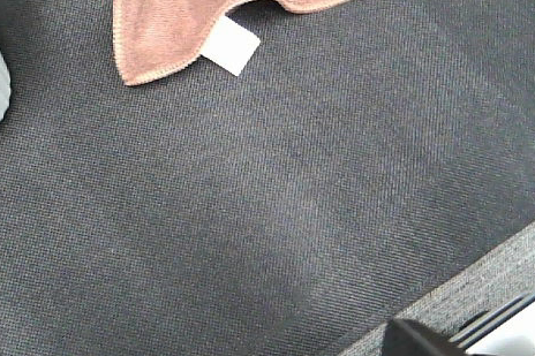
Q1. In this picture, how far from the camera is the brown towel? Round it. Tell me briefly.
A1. Measured from the camera, the brown towel is 36 cm away.

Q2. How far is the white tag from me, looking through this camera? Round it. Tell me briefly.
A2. The estimated depth of the white tag from the camera is 35 cm.

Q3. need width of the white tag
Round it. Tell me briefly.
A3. A gripper closing on the white tag needs an opening of about 3 cm.

